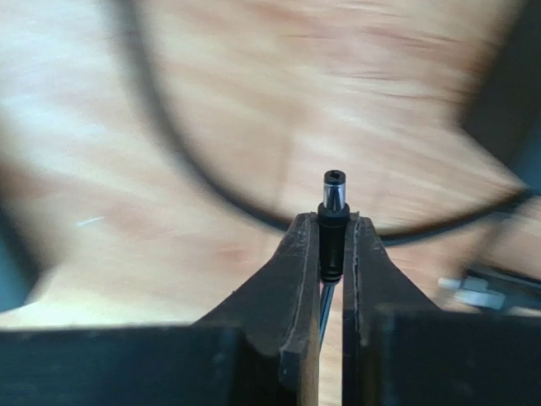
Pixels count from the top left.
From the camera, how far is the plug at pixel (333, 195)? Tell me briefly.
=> Around 138 mm.
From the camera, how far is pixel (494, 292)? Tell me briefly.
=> Around 256 mm.
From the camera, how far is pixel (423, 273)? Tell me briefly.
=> Around 254 mm.
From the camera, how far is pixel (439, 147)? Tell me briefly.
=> Around 225 mm.
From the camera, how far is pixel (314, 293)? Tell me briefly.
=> Around 93 mm.
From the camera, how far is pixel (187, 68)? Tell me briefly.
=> Around 207 mm.
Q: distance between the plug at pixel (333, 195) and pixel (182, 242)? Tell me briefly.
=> My estimate is 117 mm.
